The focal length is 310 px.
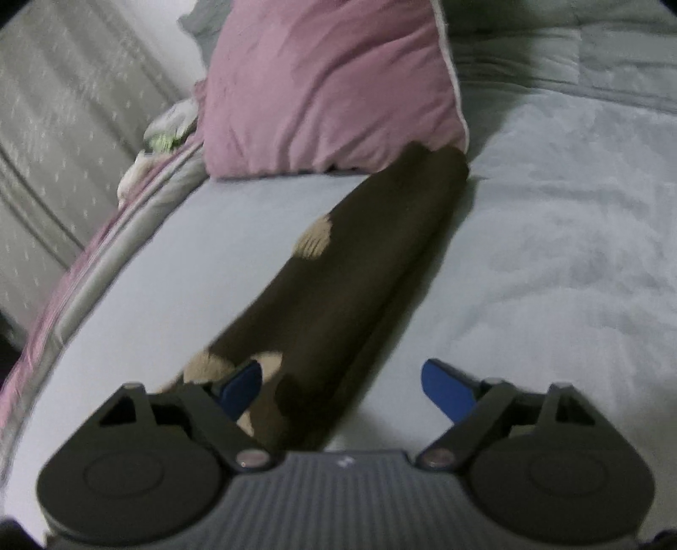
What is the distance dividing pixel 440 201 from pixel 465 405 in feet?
0.440

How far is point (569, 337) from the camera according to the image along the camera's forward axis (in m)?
0.110

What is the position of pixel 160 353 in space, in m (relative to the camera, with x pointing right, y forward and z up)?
(-0.195, 0.283, -0.066)

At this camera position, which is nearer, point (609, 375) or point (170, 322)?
point (609, 375)

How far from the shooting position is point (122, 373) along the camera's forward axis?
0.312m

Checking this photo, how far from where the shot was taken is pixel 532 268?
0.140 meters

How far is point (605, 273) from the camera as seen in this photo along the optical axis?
114 mm

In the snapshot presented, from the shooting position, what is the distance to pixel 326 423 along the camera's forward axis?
0.146 metres

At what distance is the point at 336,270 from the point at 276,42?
0.227m

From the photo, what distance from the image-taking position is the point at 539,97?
0.725 feet

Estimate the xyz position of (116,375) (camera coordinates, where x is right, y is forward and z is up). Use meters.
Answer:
(-0.300, 0.319, -0.112)

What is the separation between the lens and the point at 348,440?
0.135m

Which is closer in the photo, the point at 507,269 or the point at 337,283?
the point at 507,269

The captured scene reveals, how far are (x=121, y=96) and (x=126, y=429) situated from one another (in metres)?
2.455

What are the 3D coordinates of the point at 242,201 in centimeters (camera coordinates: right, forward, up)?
(-15.1, 42.6, 12.8)

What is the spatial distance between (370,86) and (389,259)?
0.141 metres

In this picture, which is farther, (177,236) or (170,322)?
(177,236)

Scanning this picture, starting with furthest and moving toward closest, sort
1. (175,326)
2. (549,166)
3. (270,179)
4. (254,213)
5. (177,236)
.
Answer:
(177,236), (270,179), (254,213), (175,326), (549,166)

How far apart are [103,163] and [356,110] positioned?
218.0 centimetres

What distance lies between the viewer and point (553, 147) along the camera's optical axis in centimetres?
17.9

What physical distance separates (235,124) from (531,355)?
1.388 feet

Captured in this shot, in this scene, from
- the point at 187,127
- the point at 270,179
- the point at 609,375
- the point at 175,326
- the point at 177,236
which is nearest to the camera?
the point at 609,375

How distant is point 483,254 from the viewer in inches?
6.36
